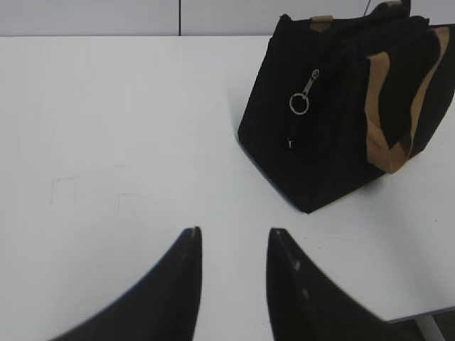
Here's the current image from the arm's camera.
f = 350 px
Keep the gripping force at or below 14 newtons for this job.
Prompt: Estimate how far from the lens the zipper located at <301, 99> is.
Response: around 13.9 inches

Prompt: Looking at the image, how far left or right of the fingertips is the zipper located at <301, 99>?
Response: 2.7 inches right

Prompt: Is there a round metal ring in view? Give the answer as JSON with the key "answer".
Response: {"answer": "yes"}

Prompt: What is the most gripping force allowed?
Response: 14 newtons

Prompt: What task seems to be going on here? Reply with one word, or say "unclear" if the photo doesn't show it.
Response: Unclear

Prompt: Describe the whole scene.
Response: A black fabric bag-like item with tan strips and a ring-shaped zipper pull sits at the upper right of a plain white surface. Two dark, blurry gripper fingers point in from the bottom edge, and they are not touching the item. The rest of the surface is mostly empty.

